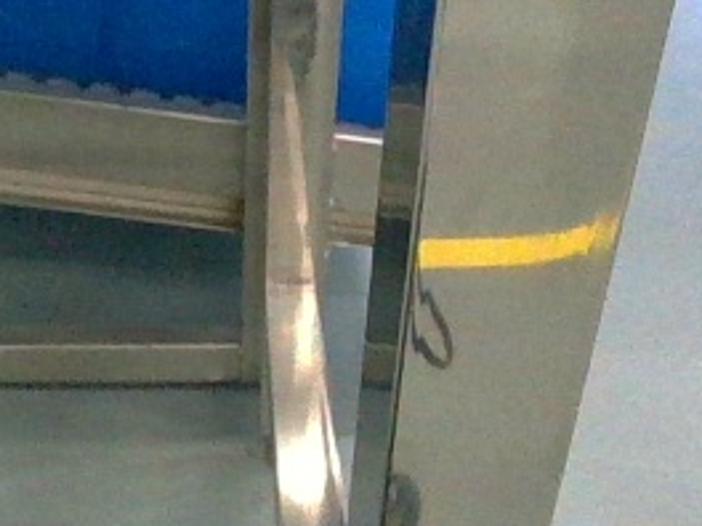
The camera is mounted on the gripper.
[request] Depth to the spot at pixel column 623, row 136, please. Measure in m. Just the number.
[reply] 0.192
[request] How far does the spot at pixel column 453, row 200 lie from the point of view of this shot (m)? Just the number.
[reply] 0.196
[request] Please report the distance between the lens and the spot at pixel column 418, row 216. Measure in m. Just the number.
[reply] 0.199
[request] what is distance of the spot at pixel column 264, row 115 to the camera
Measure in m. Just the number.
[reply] 0.770
